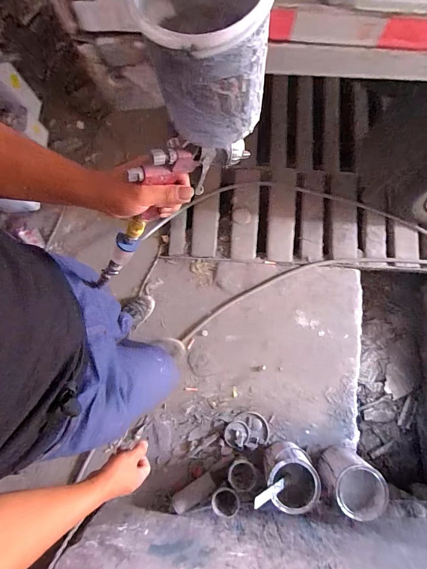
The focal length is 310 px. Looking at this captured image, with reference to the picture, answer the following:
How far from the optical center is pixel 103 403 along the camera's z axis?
0.569m

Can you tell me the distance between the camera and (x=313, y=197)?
1383 mm

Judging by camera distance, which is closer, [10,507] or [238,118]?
[238,118]

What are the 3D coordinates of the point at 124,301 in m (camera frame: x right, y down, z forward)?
(-0.368, 0.071, 1.296)

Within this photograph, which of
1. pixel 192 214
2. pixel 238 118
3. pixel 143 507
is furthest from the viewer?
pixel 192 214

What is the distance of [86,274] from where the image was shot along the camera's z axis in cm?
68.7

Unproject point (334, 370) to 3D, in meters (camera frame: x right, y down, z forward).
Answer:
(0.484, 0.348, 1.236)

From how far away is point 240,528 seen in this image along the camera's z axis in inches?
41.18

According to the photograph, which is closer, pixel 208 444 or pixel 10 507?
pixel 10 507

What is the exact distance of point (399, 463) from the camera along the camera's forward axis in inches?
54.95

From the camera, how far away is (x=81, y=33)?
1.791 ft

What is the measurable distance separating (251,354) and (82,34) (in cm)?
106.2

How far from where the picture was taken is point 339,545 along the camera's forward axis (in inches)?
38.57

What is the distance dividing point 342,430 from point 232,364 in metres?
0.512

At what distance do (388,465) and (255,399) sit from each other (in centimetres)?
75.9

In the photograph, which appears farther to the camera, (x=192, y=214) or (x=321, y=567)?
(x=192, y=214)

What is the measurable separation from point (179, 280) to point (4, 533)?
1045 millimetres

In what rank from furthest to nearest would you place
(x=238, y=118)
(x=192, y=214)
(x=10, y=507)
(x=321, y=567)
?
(x=192, y=214) > (x=321, y=567) > (x=10, y=507) > (x=238, y=118)

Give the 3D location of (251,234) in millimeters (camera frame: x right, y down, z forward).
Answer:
(167, -218, 1378)

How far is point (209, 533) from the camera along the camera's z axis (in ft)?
3.300

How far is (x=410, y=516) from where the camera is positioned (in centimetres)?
116.7

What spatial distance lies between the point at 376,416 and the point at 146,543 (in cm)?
108.5

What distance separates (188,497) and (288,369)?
0.604 meters
